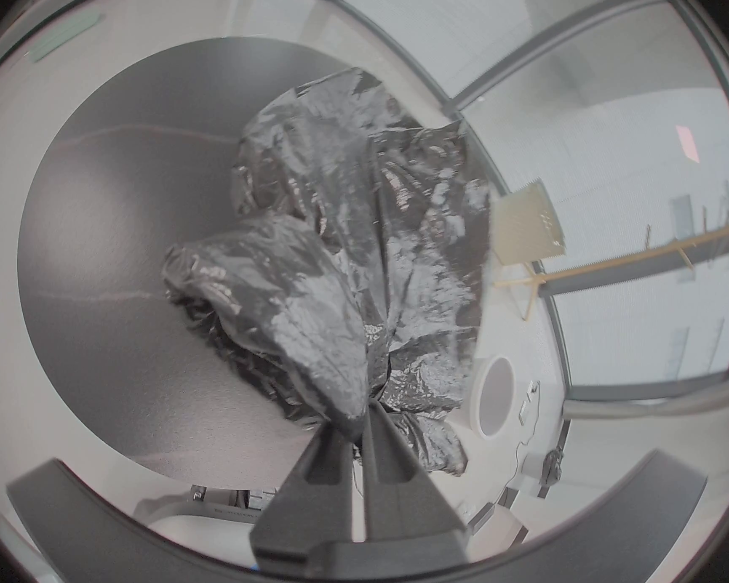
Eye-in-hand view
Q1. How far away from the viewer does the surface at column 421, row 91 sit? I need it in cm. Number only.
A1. 104.1

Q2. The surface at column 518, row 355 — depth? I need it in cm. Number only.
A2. 109.2

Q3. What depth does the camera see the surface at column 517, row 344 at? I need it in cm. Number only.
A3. 109.6

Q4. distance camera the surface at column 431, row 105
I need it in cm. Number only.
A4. 105.6

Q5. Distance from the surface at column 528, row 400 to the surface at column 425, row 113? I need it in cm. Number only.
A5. 186.1

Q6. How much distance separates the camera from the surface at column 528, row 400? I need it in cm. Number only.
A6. 113.7

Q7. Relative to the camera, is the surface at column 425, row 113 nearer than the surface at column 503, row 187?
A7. yes

